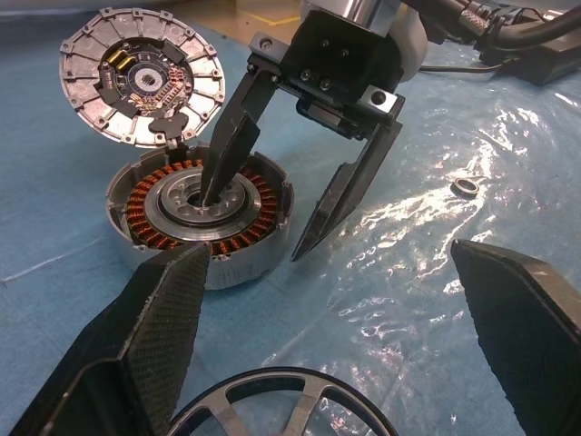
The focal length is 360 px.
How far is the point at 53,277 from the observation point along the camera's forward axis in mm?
170

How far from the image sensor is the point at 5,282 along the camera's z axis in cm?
16.5

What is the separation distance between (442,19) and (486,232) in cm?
16.4

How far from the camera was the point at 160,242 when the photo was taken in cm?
16.8

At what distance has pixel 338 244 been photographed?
0.212 meters

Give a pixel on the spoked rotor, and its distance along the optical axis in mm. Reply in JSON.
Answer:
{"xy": [282, 410], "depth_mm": 133}

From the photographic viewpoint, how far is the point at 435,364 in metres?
0.161

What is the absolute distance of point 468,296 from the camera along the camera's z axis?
95 mm

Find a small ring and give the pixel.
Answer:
(465, 188)

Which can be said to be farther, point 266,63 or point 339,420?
point 266,63

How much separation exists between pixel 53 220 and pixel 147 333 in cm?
17.0

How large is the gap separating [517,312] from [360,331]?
0.104m

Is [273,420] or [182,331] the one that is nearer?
[182,331]

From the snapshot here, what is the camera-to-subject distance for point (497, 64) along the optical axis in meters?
0.496

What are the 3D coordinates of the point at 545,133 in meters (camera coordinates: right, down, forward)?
(0.269, -0.094, 0.370)

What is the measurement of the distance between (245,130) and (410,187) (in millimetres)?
145

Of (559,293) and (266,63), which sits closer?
(559,293)

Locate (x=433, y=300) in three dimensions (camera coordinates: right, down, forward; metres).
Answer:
(0.076, 0.042, 0.190)

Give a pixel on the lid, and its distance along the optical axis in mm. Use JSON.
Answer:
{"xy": [142, 74], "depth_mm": 211}

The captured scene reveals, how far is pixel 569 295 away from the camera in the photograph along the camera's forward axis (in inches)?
2.59
